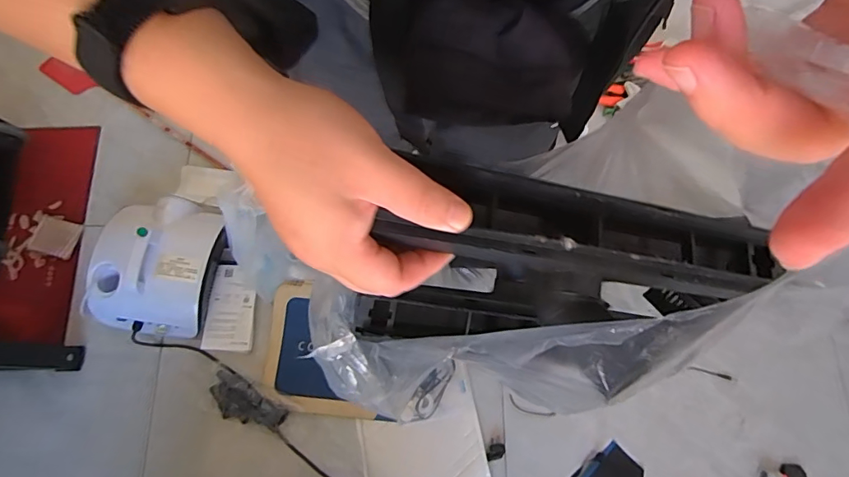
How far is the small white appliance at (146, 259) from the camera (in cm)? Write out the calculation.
Opposite edges: (177, 196), (141, 332)
Actual size ≈ 31.9 cm
Apparent size = √((177 - 141)² + (332 - 196)²) = 141 px
Focal length ≈ 480 px
Depth = focal length × actual size / apparent size = 480 × 31.9 / 141 = 108.6 cm
